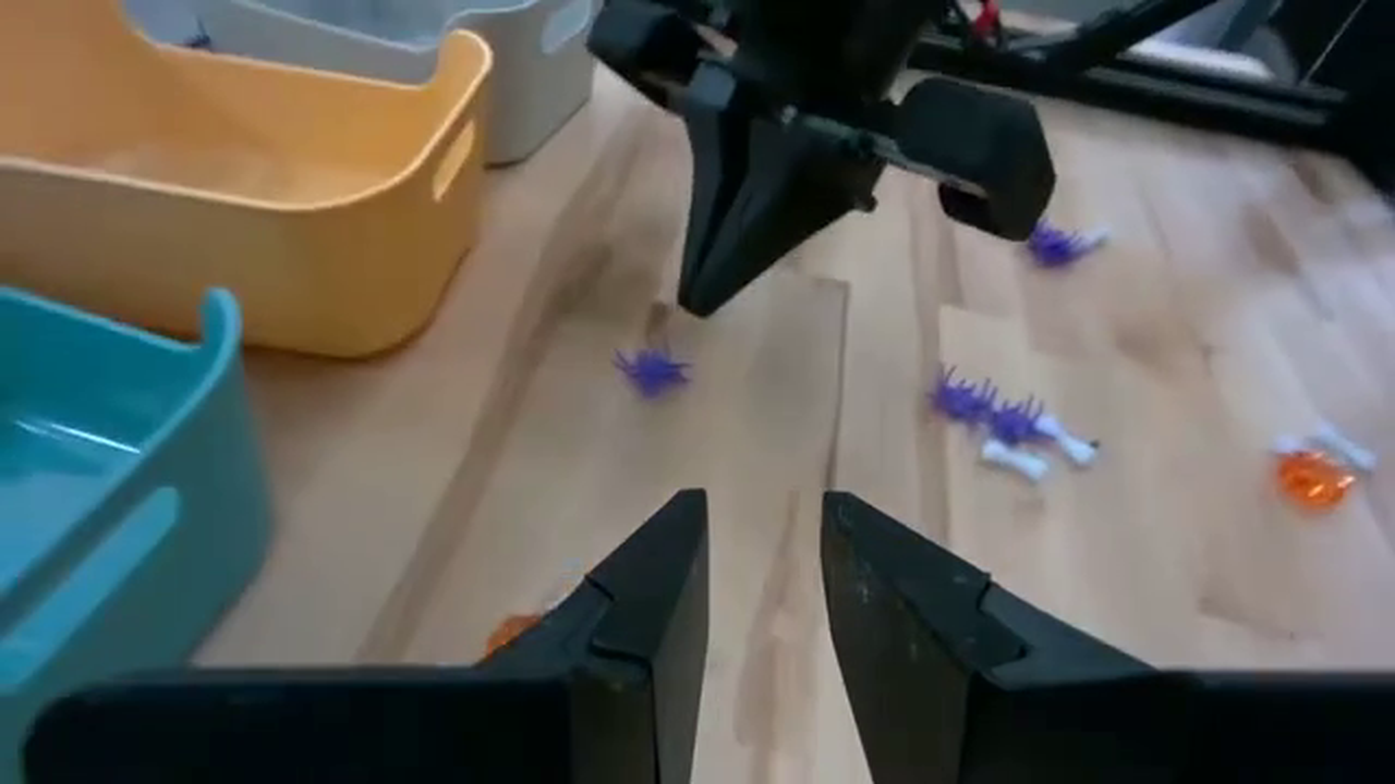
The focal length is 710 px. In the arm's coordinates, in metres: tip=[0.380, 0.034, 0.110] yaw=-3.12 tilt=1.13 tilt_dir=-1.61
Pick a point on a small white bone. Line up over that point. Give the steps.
Small white bone: at (999, 456)
Going straight down, the gripper lands at: (688, 765)
Error right in the image ~ 0.121 m
Error up in the image ~ 0.116 m
Image right, in the arm's axes = (cos(yaw), sin(yaw)) = (cos(-3.12), sin(-3.12)) = (-1.000, -0.022)
Image up, in the arm's axes = (-sin(yaw), cos(yaw)) = (0.022, -1.000)
Move = error right * image right + error up * image up = 0.121 * (-1.000, -0.022) + 0.116 * (0.022, -1.000) = (-0.118, -0.119) m
Target = tip + move = (0.380, 0.034) + (-0.118, -0.119) = (0.262, -0.085) m
Distance to move = sqrt((-0.118)**2 + (-0.119)**2) = 0.168 m
Lined up before moving (within 0.02 m)? 0.168 >= 0.02, so no
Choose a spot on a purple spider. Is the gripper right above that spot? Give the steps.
Purple spider: at (650, 371)
Going straight down, the gripper lands at: (688, 765)
Error right in the image ~ -0.019 m
Error up in the image ~ 0.145 m
Image right, in the arm's axes = (cos(yaw), sin(yaw)) = (cos(-3.12), sin(-3.12)) = (-1.000, -0.022)
Image up, in the arm's axes = (-sin(yaw), cos(yaw)) = (0.022, -1.000)
Move = error right * image right + error up * image up = -0.019 * (-1.000, -0.022) + 0.145 * (0.022, -1.000) = (0.022, -0.145) m
Target = tip + move = (0.380, 0.034) + (0.022, -0.145) = (0.402, -0.111) m
Distance to move = sqrt(0.022**2 + (-0.145)**2) = 0.147 m
Lined up (within 0.02 m)? 0.147 >= 0.02, so no
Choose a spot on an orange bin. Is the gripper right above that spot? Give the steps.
Orange bin: at (269, 181)
Going straight down, the gripper lands at: (688, 765)
Error right in the image ~ -0.205 m
Error up in the image ~ 0.240 m
Image right, in the arm's axes = (cos(yaw), sin(yaw)) = (cos(-3.12), sin(-3.12)) = (-1.000, -0.022)
Image up, in the arm's axes = (-sin(yaw), cos(yaw)) = (0.022, -1.000)
Move = error right * image right + error up * image up = -0.205 * (-1.000, -0.022) + 0.240 * (0.022, -1.000) = (0.210, -0.235) m
Target = tip + move = (0.380, 0.034) + (0.210, -0.235) = (0.590, -0.201) m
Distance to move = sqrt(0.210**2 + (-0.235)**2) = 0.315 m
Lined up (within 0.02 m)? 0.315 >= 0.02, so no
